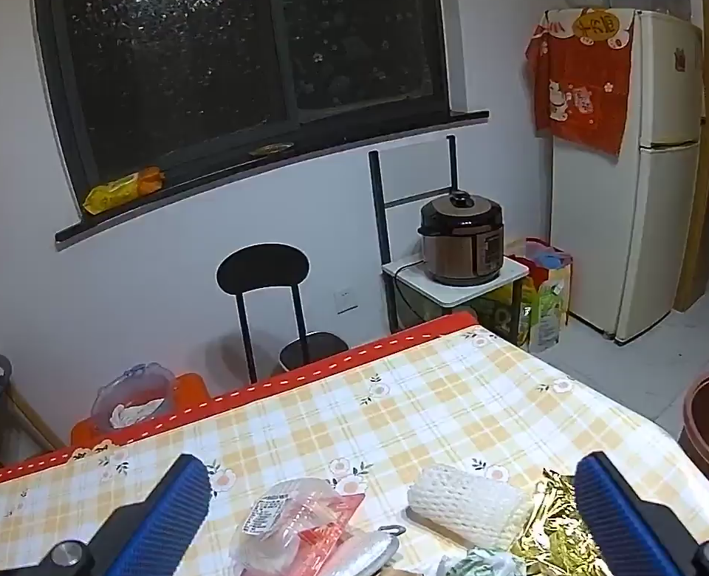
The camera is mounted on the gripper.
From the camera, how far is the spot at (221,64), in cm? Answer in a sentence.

The camera sees the spot at (221,64) at a depth of 129.7 centimetres.

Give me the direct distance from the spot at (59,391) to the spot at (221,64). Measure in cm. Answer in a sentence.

Taking depth into account, the spot at (59,391) and the spot at (221,64) are 116.9 centimetres apart.

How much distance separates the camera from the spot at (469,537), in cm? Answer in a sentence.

The camera sees the spot at (469,537) at a depth of 40.2 centimetres.

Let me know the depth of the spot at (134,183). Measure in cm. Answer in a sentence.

The spot at (134,183) lies at roughly 118.3 centimetres from the camera.

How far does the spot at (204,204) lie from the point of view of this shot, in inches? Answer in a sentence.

The range from the camera to the spot at (204,204) is 52.1 inches.

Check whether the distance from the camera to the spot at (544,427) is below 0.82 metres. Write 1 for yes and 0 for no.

1

